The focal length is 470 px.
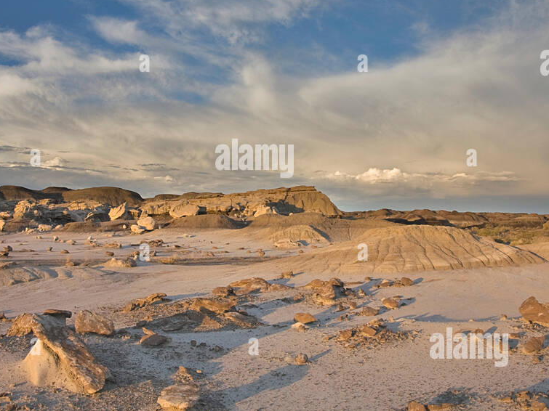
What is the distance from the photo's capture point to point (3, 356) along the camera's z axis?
7765 mm

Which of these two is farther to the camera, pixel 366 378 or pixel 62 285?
pixel 62 285

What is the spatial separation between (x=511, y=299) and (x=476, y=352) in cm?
605

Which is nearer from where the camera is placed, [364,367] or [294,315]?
[364,367]

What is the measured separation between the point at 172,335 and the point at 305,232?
3747cm

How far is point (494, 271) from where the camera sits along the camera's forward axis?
18.1 meters

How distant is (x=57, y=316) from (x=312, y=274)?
10.8 m

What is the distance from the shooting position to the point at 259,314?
12098 millimetres

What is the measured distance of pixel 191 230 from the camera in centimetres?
5666

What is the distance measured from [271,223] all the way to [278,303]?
43.4m

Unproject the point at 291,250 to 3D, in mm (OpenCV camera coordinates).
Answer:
(1363, 3712, 38776)

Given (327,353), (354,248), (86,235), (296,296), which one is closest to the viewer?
(327,353)

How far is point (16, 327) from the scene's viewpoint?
9083 millimetres

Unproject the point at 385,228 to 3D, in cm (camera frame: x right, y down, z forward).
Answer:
(570, 119, 2486)

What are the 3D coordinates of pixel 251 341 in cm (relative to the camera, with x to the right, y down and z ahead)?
(-47, 273, 951)

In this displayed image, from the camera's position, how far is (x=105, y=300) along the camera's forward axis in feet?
46.1

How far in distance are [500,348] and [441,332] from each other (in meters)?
1.39

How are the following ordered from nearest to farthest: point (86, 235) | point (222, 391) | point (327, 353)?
point (222, 391), point (327, 353), point (86, 235)

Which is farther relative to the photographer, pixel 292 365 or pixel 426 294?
pixel 426 294

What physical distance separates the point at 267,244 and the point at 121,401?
1463 inches

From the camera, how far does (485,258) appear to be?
19950 mm

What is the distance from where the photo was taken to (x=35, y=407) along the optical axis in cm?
609

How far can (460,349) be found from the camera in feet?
29.3
